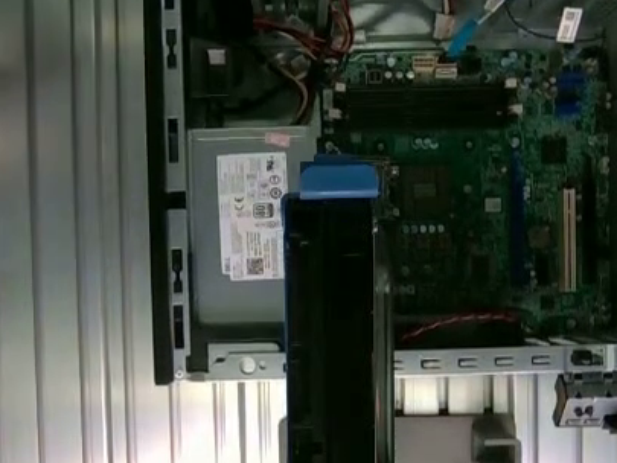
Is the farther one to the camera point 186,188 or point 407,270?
point 407,270

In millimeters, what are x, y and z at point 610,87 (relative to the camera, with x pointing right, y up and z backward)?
(254, 121, -517)

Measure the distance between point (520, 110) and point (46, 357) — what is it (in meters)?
0.455

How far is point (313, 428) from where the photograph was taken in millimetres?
131

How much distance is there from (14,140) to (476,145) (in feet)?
1.312

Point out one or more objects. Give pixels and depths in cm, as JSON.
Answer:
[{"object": "disk", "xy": [332, 410], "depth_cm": 13.1}, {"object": "motherboard", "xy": [462, 232], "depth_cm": 51.2}]

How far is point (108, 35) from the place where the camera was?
1.762 feet

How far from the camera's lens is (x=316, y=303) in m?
0.134

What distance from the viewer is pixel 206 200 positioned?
0.371 m

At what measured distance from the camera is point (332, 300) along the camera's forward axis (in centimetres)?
13.4

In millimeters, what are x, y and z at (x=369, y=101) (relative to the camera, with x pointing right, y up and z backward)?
(51, 108, -512)

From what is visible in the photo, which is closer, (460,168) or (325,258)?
(325,258)

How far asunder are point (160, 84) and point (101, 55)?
0.206 m

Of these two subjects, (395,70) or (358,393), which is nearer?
(358,393)

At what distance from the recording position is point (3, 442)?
51.6cm

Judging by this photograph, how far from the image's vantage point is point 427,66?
1.675ft

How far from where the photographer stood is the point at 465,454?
514 millimetres

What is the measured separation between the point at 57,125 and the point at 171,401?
26.2 cm
